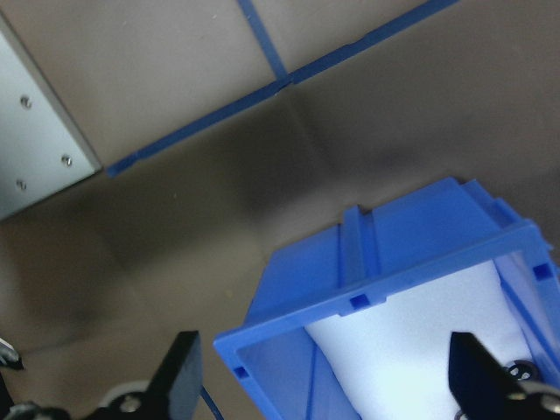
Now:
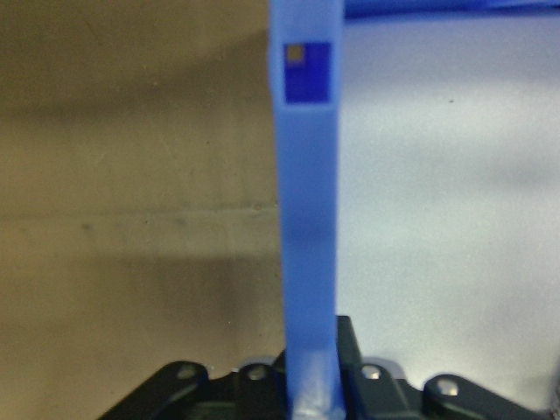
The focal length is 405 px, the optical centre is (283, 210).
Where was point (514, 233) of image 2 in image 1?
out of view
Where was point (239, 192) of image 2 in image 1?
out of view
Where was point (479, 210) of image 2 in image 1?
out of view
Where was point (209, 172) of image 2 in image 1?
out of view
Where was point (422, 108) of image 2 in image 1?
out of view
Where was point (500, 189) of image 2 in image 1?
out of view
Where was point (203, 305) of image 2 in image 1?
out of view
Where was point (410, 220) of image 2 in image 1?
out of view
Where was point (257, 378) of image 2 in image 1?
on the gripper
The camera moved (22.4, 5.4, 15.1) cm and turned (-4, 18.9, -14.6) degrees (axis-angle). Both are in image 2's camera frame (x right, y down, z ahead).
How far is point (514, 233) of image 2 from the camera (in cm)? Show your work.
In image 1: out of view, so can't triangulate
Depth by eye ≈ 26.7 cm
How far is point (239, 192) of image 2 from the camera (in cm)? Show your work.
In image 1: out of view, so can't triangulate
Depth by eye ≈ 25.2 cm
